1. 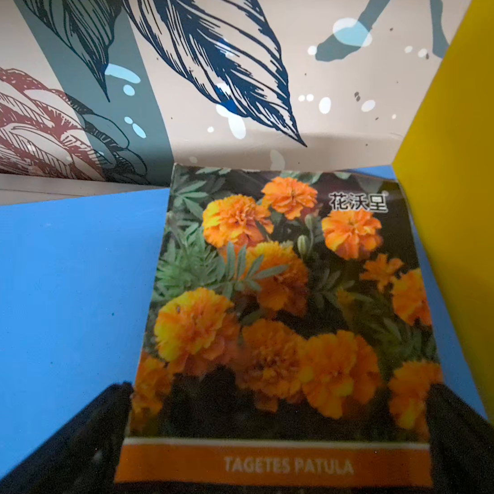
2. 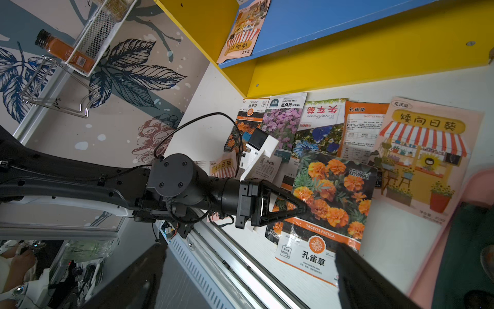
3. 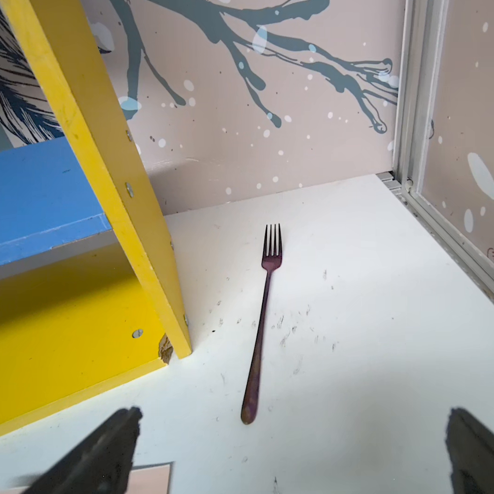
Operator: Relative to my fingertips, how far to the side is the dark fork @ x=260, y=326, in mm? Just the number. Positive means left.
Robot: +27
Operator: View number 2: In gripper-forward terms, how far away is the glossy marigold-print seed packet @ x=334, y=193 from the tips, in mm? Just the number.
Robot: 151
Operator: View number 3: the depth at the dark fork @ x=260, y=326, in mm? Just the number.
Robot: 295
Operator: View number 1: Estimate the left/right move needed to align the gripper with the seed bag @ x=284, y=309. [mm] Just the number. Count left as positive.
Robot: -4
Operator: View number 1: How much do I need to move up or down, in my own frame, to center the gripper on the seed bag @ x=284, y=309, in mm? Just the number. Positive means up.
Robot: +6
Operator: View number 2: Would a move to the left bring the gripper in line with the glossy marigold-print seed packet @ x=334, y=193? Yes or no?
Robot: No
